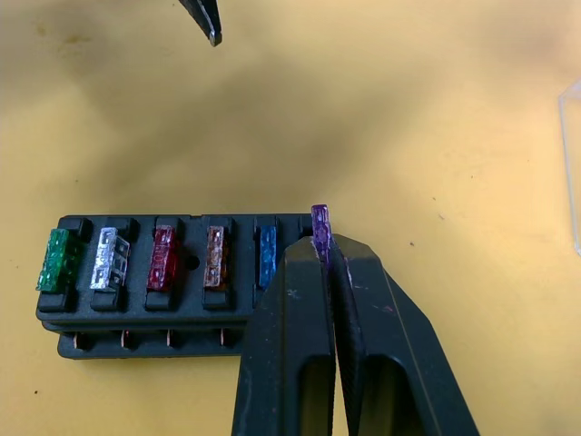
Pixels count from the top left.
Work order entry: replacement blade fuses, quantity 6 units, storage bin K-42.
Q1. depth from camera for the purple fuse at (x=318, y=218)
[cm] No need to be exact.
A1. 11 cm

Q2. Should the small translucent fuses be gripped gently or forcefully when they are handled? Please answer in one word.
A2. Gently

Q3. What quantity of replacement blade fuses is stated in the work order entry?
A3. 6 units

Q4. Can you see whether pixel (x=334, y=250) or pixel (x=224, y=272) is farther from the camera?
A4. pixel (x=224, y=272)

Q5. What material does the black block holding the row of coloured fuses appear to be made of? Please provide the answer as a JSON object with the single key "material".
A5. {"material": "plastic"}

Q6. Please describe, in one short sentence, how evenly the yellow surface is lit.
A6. The yellow surface is lit unevenly, with soft, darker shadows across parts of it.

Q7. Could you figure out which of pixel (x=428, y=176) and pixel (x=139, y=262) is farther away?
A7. pixel (x=428, y=176)

